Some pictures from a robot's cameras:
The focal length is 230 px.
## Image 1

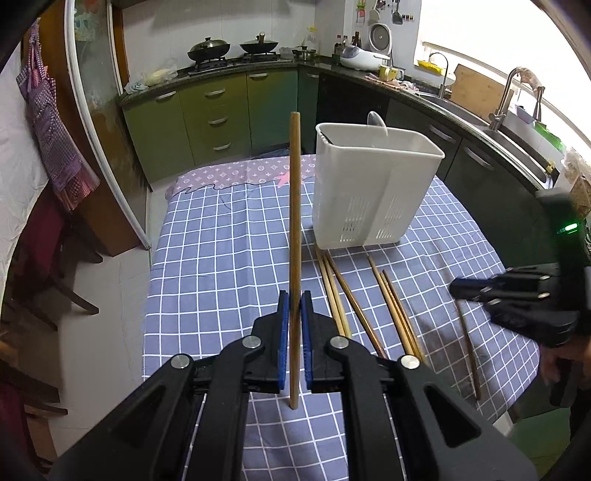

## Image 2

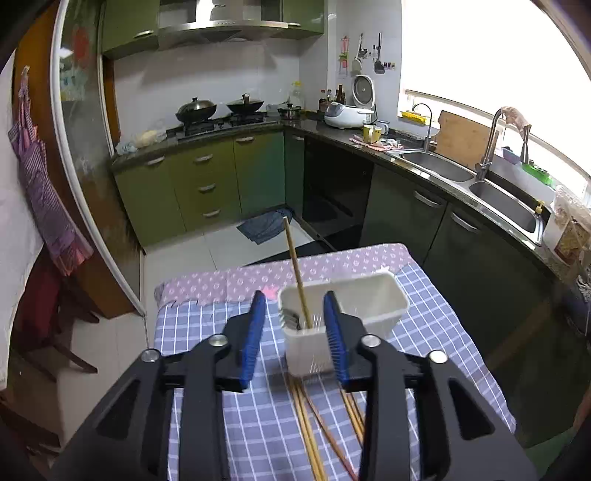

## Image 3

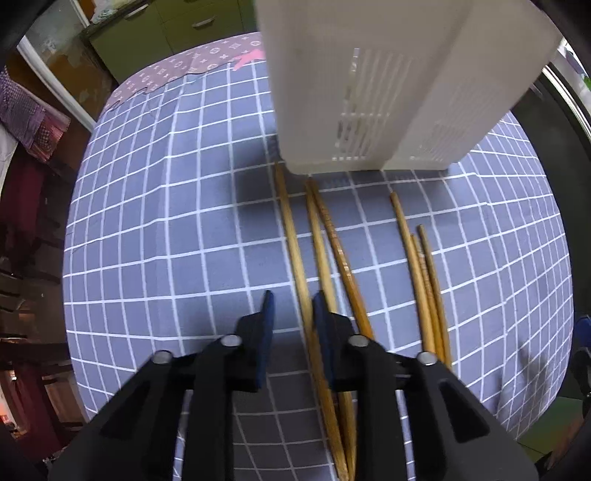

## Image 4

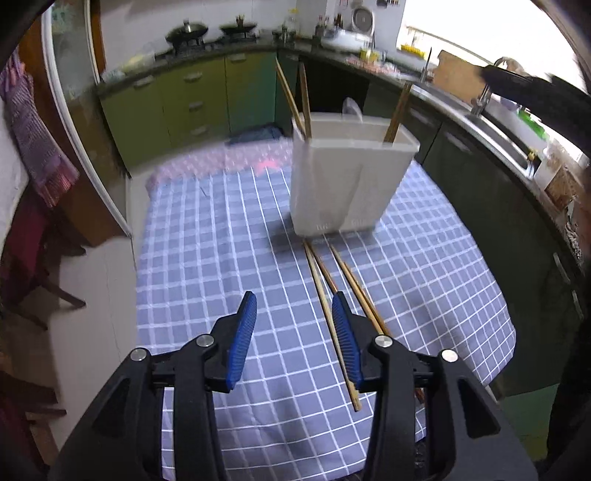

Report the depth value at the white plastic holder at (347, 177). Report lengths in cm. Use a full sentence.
From the lens, the white plastic holder at (347, 177) is about 24.2 centimetres away.
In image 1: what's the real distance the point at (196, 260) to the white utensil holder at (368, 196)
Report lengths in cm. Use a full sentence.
The estimated distance from the white utensil holder at (368, 196) to the point at (196, 260) is 24.0 centimetres.
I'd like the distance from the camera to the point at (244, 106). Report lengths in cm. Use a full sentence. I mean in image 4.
The camera sees the point at (244, 106) at a depth of 150.0 centimetres.
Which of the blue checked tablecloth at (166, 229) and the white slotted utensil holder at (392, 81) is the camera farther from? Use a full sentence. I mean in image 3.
Looking at the blue checked tablecloth at (166, 229) and the white slotted utensil holder at (392, 81), the one further back is the blue checked tablecloth.
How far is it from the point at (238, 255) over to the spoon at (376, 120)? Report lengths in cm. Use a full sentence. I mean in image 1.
The direct distance between the point at (238, 255) and the spoon at (376, 120) works out to 24.9 centimetres.
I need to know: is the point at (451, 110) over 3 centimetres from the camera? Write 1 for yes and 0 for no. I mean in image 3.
1
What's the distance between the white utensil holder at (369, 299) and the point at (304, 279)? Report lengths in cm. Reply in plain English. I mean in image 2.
Straight-line distance, the white utensil holder at (369, 299) to the point at (304, 279): 20.7 centimetres.
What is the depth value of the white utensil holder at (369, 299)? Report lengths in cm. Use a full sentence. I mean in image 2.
The depth of the white utensil holder at (369, 299) is 27.7 centimetres.
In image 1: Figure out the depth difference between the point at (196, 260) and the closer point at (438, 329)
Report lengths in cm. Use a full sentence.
The extra depth of the point at (196, 260) over the point at (438, 329) is 6.5 centimetres.
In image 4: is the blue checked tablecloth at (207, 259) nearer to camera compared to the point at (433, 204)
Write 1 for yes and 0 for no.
1
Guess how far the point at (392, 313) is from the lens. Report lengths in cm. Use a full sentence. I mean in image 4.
Seen from the camera, the point at (392, 313) lies at a depth of 27.2 centimetres.
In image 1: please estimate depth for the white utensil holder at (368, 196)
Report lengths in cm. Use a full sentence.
The picture puts the white utensil holder at (368, 196) at a depth of 23.8 centimetres.
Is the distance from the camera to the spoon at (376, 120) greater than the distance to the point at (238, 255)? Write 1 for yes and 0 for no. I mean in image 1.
0
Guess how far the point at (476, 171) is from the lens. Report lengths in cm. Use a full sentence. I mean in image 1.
From the look of it, the point at (476, 171) is 60.3 centimetres from the camera.
